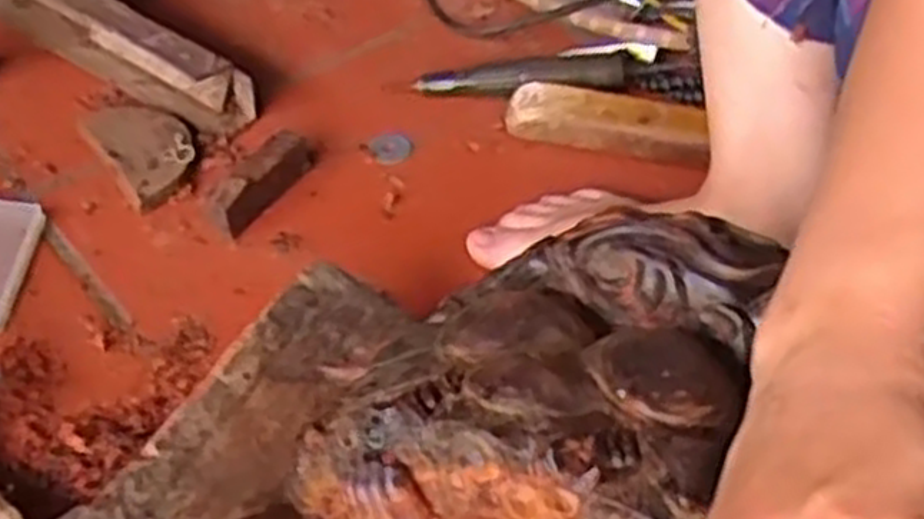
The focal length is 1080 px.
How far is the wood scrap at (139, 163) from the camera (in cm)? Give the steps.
Opposite edges: (103, 105), (168, 200)
Actual size ≈ 7.7 cm
Apparent size = √((168 - 103)² + (200 - 105)²) = 115 px
Distance from the camera = focal length × actual size / apparent size = 1080 × 7.7 / 115 = 72.3 cm
